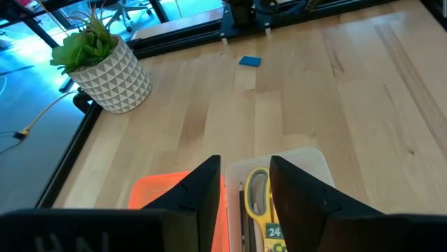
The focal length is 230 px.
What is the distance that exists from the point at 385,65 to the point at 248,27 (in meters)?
0.293

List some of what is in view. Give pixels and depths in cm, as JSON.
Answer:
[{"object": "case", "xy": [310, 159], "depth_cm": 30.4}, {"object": "thin dark pencil", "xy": [242, 210], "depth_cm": 30.0}, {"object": "green-and-yellow crayon box", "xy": [273, 237], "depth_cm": 24.1}]

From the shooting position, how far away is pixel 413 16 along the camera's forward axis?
0.433m

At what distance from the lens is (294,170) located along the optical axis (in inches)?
3.46

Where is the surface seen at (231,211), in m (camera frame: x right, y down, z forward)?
(0.008, 0.108, 0.294)

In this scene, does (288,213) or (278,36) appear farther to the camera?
(278,36)

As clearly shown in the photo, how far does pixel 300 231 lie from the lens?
2.86 inches

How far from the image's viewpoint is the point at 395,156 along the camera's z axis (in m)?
0.294

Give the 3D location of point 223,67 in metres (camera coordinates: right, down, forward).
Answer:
(-0.005, -0.138, 0.514)

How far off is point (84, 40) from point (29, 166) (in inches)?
87.43

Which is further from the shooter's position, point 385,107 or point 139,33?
point 139,33

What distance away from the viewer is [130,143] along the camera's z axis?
1.509ft

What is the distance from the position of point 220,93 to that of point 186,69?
0.142 meters

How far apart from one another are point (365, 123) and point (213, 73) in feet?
1.046

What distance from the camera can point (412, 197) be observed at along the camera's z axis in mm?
262

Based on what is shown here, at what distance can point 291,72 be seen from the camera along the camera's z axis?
0.440m

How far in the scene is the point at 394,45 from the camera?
0.402 metres

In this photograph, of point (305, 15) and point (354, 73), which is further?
point (305, 15)
